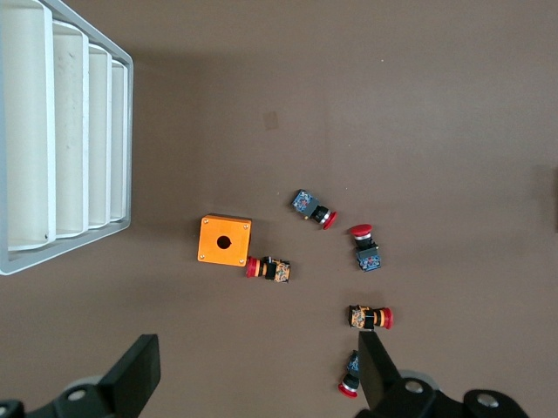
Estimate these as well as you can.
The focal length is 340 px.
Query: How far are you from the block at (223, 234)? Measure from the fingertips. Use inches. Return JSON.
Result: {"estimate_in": 15.1}
